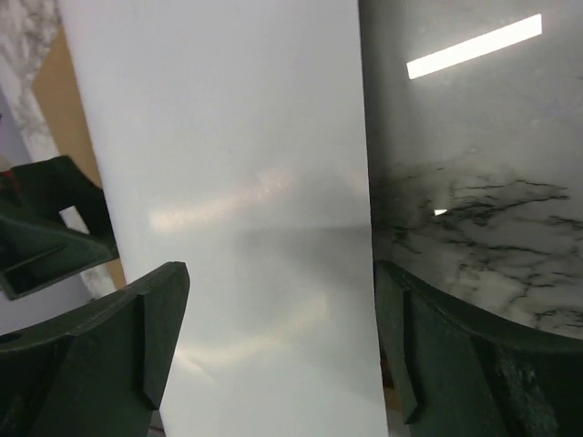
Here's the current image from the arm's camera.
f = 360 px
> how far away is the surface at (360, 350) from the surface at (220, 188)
11.5 cm
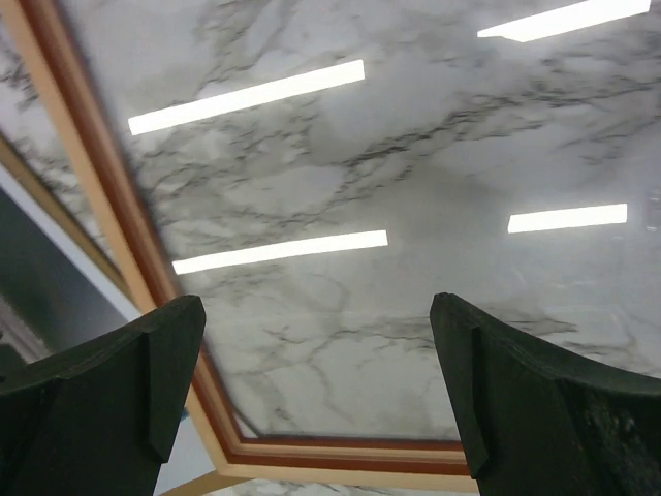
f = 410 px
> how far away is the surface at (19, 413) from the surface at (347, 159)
17.4 cm
